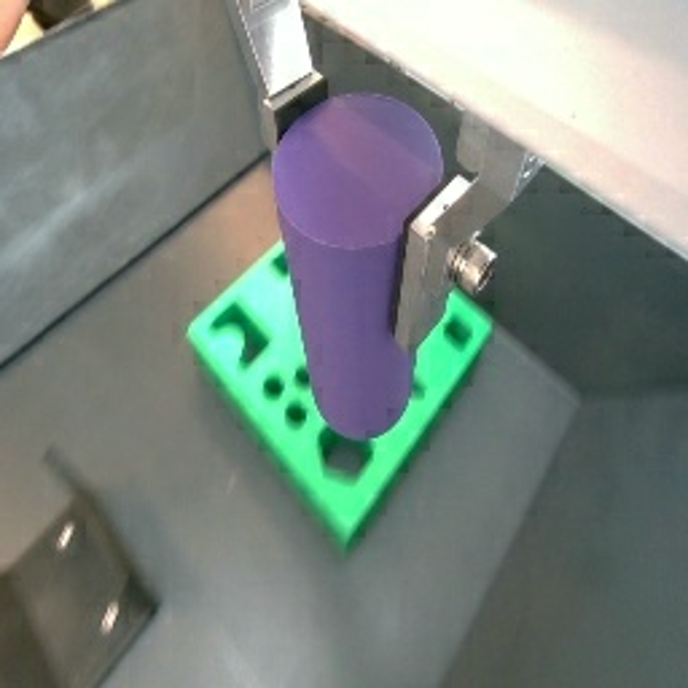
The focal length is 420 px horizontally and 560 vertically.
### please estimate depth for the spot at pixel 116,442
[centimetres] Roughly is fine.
44

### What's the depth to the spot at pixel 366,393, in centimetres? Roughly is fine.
17

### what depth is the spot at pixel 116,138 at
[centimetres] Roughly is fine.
53

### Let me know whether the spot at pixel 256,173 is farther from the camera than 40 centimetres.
yes

